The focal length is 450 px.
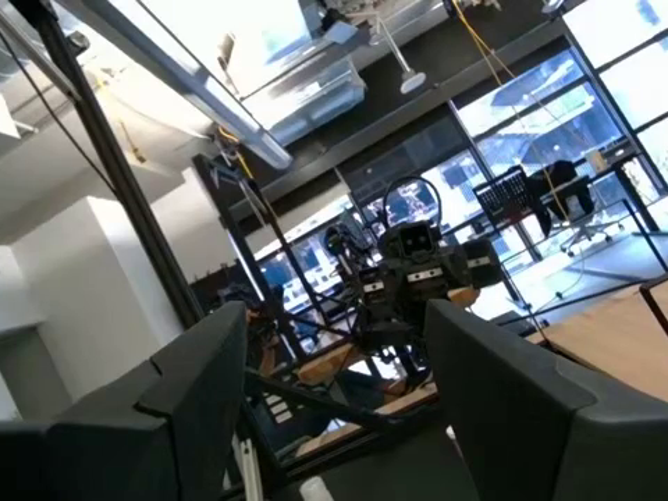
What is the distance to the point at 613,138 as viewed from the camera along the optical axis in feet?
12.503

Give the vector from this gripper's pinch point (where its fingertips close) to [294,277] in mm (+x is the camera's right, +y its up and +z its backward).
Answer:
(-364, -224, -3931)

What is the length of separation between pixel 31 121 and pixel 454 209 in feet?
10.884

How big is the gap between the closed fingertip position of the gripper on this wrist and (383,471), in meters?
0.634

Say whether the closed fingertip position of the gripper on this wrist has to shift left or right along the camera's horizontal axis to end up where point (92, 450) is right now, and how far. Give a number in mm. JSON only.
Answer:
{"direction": "left", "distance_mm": 26}

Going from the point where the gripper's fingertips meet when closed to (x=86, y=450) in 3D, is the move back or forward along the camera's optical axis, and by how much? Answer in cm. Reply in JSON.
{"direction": "back", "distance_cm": 7.0}

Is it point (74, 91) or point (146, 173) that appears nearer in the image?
point (74, 91)

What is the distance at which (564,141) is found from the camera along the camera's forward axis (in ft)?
12.741

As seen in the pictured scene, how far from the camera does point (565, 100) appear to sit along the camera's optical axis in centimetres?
388.2

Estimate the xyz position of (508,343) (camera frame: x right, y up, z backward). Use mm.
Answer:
(30, -16, -81)

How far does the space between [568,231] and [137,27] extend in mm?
3211

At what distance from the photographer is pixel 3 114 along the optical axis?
7.707 feet

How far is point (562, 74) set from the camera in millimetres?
3898

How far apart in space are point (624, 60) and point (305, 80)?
8.542 feet

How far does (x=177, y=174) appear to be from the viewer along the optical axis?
3699 millimetres

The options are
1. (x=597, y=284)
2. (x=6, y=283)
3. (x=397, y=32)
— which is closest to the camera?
(x=597, y=284)

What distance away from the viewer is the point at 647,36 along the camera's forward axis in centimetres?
374.4

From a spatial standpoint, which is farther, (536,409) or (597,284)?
(597,284)

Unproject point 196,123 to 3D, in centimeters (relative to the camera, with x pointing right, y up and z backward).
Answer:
(-114.3, 106.0, -367.3)

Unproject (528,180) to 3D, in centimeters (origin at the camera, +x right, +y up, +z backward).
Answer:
(147.3, 53.7, -352.3)

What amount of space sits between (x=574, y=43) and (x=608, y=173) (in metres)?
1.156

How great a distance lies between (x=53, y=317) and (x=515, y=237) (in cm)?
385.0

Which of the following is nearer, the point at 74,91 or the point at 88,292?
the point at 74,91

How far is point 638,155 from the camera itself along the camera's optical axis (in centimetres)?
373.9

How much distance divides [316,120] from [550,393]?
13.661 feet

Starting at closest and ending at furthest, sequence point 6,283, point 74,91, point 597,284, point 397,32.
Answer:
point 74,91 → point 597,284 → point 6,283 → point 397,32

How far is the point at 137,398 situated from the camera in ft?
0.201
